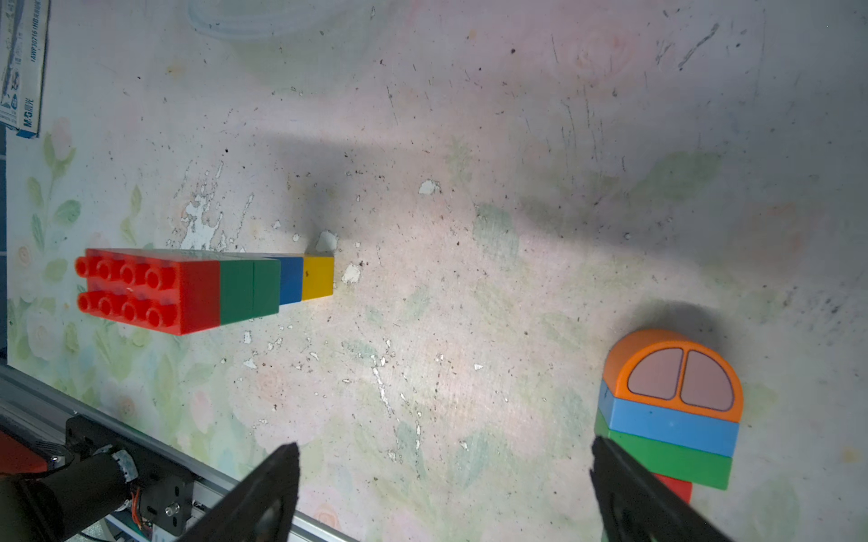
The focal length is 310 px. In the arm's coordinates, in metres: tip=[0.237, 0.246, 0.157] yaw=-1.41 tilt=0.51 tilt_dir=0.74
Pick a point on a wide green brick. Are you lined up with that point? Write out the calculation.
Wide green brick: pixel (266, 268)
Where the gripper would land: (494, 342)
Offset right in the image ≈ -0.122 m
Offset up in the image ≈ 0.053 m
Image right, in the arm's axes = (cos(yaw), sin(yaw)) = (cos(-1.41), sin(-1.41)) = (0.160, -0.987)
Image up, in the arm's axes = (-sin(yaw), cos(yaw)) = (0.987, 0.160)
Move = offset right × image right + offset up × image up = -0.122 × (0.160, -0.987) + 0.053 × (0.987, 0.160) = (0.033, 0.129) m
New position = tip + move = (0.237, 0.246) + (0.033, 0.129) = (0.270, 0.375) m
Length of the move = √(0.033² + 0.129²) = 0.133 m
Lined up (within 0.02 m)? 0.133 ≥ 0.02, so no
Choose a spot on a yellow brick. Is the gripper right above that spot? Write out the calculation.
Yellow brick: pixel (318, 279)
Where the gripper would land: (494, 342)
Offset right in the image ≈ -0.140 m
Offset up in the image ≈ 0.044 m
Image right, in the arm's axes = (cos(yaw), sin(yaw)) = (cos(-1.41), sin(-1.41)) = (0.160, -0.987)
Image up, in the arm's axes = (-sin(yaw), cos(yaw)) = (0.987, 0.160)
Move = offset right × image right + offset up × image up = -0.140 × (0.160, -0.987) + 0.044 × (0.987, 0.160) = (0.021, 0.145) m
New position = tip + move = (0.237, 0.246) + (0.021, 0.145) = (0.258, 0.391) m
Length of the move = √(0.021² + 0.145²) = 0.147 m
Lined up (within 0.02 m)? 0.147 ≥ 0.02, so no
